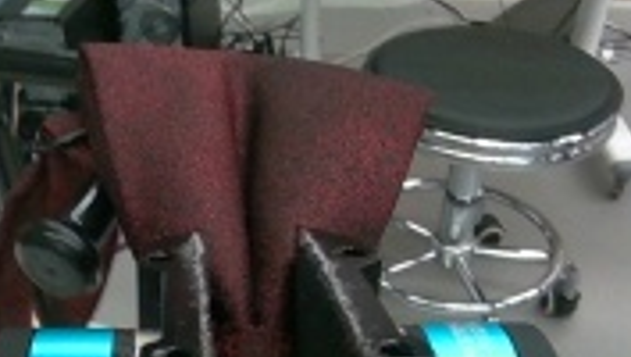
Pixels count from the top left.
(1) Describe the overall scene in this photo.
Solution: A gripper with two dark jaws holds a piece of dark red fabric that fans out above it. Behind it on the right is a round black stool with a chrome base on casters, standing on a grey floor. Dark equipment and tangled cables fill the background on the left, with more reddish material hanging below.
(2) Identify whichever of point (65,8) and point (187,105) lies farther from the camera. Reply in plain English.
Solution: Point (65,8), by depth.
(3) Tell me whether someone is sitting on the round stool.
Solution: No, it's empty.
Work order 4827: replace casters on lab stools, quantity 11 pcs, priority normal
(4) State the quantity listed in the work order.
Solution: 11 pcs
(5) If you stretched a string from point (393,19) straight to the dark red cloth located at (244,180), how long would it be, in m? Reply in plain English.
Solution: About 2.20 meters apart.
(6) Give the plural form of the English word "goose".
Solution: Geese
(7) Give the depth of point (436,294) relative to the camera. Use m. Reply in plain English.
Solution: It's 1.28 meters away.
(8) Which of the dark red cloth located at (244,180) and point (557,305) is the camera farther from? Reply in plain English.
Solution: Point (557,305) is deeper.
